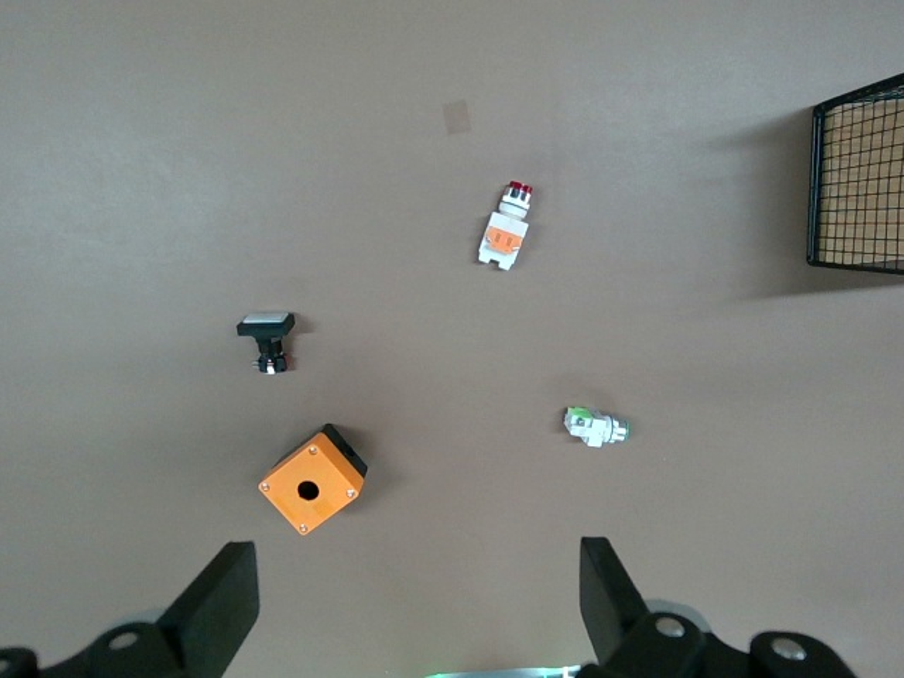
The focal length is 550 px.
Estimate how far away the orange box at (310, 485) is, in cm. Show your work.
Real span: about 9.4 cm
Opposite edges: (281, 512), (352, 450)
Span in pixels = sqrt((352 - 281)^2 + (512 - 450)^2) = 94 px
Distance from the camera = focal length * real span / span in pixels = 550 * 9.4 / 94 = 55.0 cm
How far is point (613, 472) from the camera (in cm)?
61.1
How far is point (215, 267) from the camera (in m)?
0.566
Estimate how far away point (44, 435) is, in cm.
60.5
